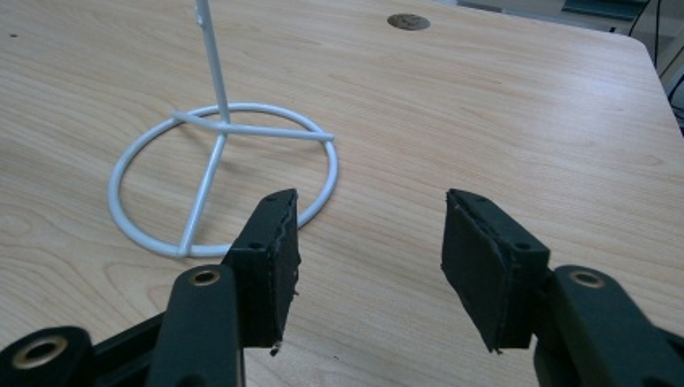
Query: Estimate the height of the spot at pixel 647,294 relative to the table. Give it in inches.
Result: 0.0
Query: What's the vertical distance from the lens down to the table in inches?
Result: 5.9
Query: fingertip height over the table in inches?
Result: 2.6
